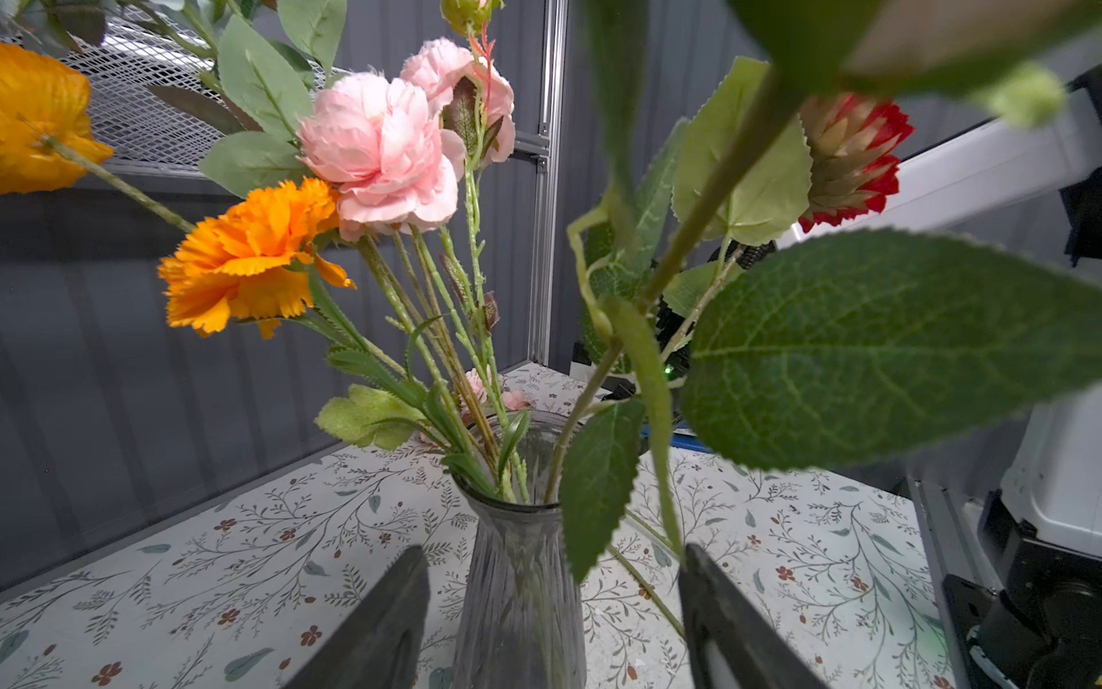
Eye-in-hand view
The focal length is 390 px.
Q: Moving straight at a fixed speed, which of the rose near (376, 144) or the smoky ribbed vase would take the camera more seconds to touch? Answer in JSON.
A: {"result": "the smoky ribbed vase"}
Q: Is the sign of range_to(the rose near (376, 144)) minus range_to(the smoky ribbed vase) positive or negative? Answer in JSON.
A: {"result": "negative"}
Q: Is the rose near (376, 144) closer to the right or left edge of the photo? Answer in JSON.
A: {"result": "left"}
